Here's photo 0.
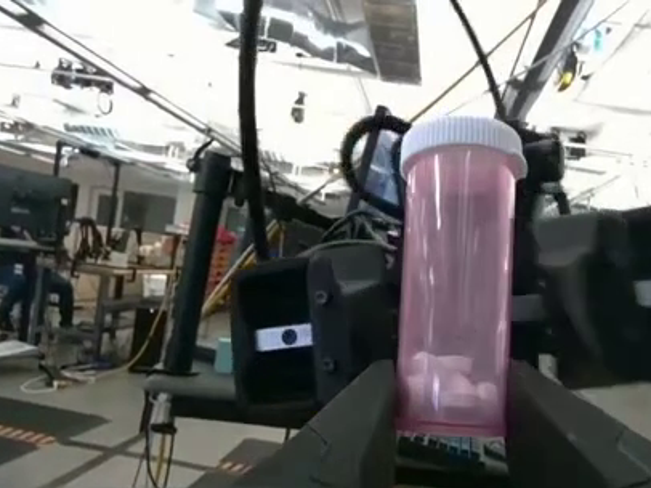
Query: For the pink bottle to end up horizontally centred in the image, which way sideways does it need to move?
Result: left
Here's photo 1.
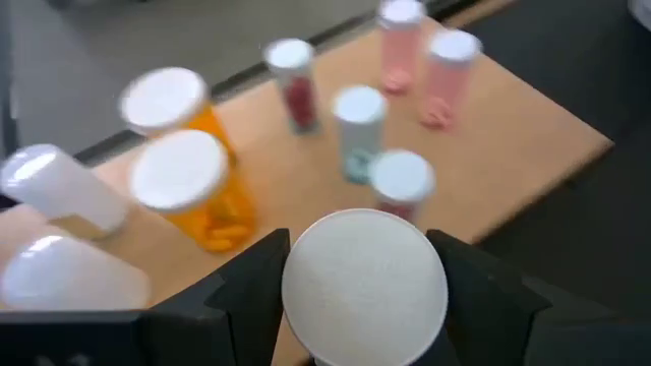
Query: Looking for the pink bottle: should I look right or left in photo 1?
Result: right
